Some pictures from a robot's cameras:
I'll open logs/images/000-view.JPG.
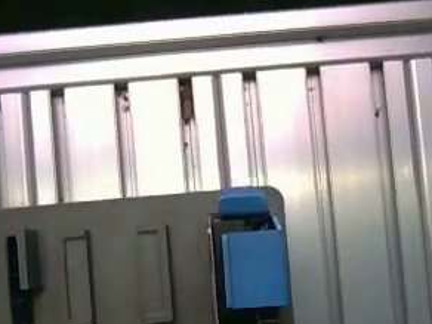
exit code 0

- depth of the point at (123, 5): 1.286m
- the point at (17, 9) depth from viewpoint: 1.296m
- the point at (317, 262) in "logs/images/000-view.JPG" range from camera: 0.354m
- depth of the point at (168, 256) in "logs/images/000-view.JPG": 0.341m
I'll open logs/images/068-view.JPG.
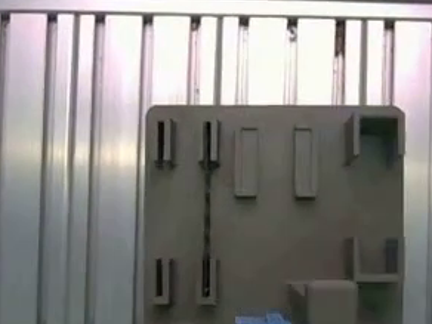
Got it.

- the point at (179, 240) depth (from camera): 0.471m
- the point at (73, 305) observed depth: 0.477m
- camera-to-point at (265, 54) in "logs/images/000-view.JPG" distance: 0.377m
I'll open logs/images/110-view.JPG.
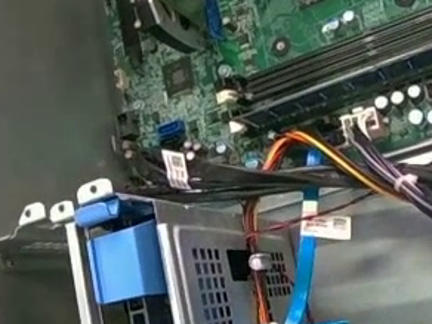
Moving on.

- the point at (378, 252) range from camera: 0.333m
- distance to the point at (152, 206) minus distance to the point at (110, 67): -0.185m
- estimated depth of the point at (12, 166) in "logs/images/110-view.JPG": 0.290m
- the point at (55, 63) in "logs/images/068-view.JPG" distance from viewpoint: 0.509m
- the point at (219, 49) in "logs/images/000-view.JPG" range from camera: 0.382m
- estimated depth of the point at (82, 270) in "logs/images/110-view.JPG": 0.236m
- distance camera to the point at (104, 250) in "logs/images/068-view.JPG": 0.483m
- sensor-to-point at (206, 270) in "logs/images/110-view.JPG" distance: 0.251m
